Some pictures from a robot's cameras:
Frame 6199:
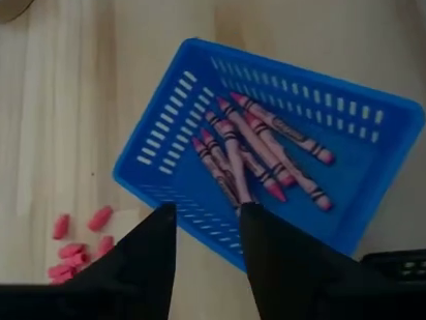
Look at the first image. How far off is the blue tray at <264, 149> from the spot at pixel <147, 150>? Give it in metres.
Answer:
0.084
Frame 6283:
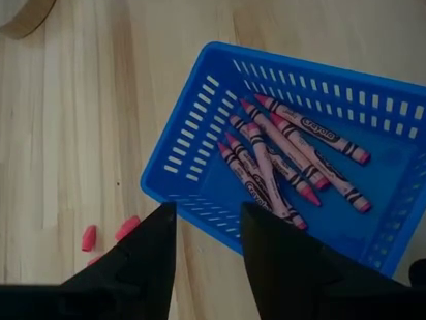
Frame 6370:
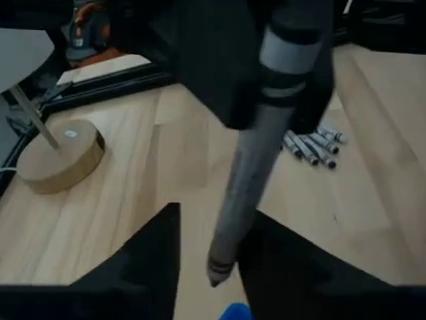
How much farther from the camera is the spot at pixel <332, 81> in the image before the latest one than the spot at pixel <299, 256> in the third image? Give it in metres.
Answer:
0.122
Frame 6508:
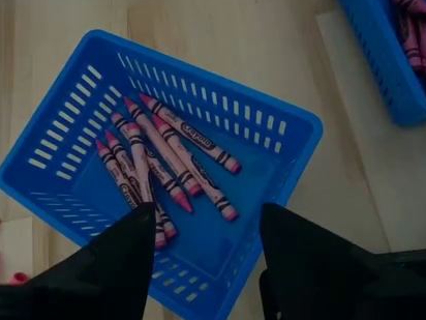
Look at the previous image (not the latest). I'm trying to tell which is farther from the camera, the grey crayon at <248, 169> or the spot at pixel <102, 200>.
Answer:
spot at pixel <102, 200>
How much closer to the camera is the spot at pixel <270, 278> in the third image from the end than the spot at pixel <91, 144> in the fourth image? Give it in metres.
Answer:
0.153
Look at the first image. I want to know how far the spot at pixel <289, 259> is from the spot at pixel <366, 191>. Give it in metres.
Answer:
0.134
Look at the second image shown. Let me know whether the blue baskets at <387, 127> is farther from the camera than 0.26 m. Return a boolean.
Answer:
false
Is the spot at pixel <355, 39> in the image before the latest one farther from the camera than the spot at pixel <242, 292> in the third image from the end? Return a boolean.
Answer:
false
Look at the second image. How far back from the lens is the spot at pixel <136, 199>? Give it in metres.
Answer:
0.300
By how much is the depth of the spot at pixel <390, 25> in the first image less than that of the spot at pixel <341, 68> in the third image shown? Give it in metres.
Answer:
0.288
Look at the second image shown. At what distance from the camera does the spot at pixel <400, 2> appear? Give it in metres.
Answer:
0.236
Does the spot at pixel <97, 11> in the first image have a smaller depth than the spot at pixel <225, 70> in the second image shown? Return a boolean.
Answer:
false
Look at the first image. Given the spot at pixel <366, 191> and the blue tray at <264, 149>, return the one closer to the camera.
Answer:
spot at pixel <366, 191>
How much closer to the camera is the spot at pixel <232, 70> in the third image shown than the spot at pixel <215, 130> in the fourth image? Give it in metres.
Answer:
0.171
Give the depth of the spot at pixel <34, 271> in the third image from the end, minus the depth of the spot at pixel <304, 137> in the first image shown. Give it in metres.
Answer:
0.108
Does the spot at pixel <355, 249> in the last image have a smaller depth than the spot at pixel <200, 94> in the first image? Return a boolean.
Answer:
true
